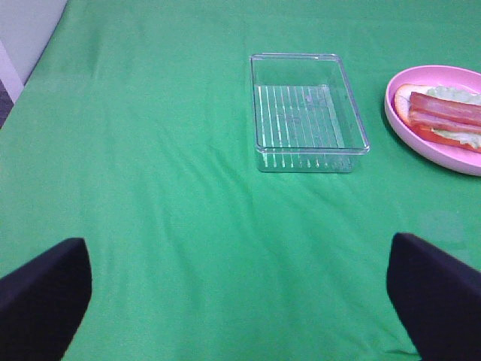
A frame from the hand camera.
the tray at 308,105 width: 14 centimeters
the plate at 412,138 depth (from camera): 48 centimeters
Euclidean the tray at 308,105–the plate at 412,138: 15 centimeters
